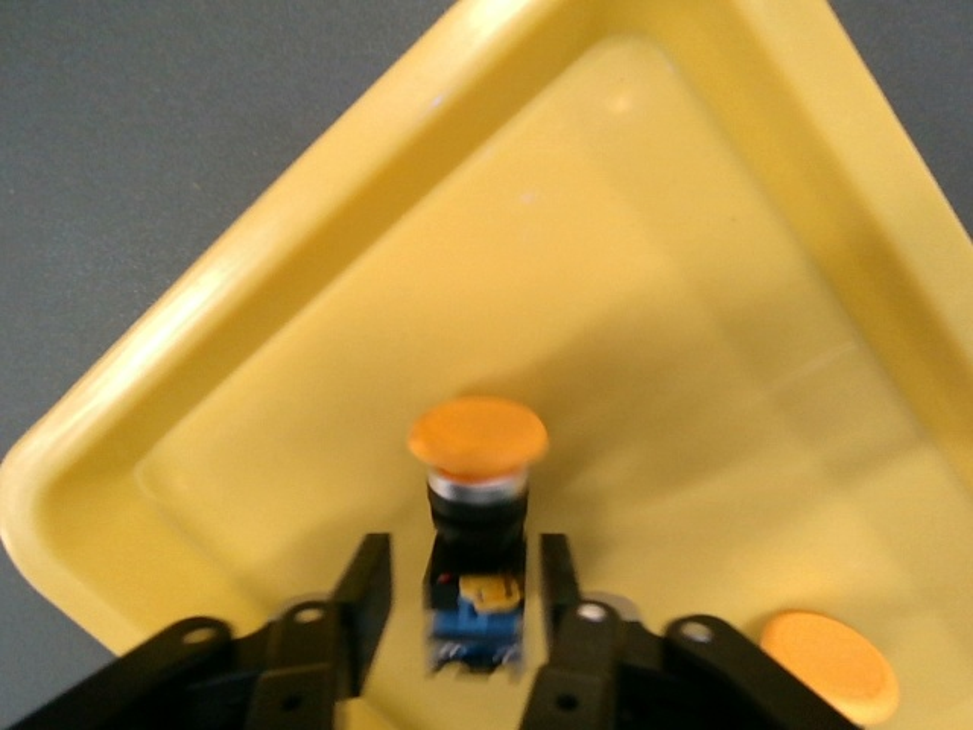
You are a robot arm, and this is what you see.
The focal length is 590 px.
Not the length, the width: how wide is the orange-yellow-capped button @ x=475, y=440?
[A] 2.3 cm
[B] 3.9 cm
[C] 1.4 cm
[D] 0.9 cm
B
what depth is the orange-yellow-capped button @ x=475, y=440 at
[A] 16.2 cm
[B] 8.9 cm
A
How far apart are the yellow tray @ x=657, y=221 and the orange-yellow-capped button @ x=475, y=440 in real space, point to point?
[A] 4.0 cm
[B] 8.0 cm
[C] 15.8 cm
[D] 31.4 cm
B
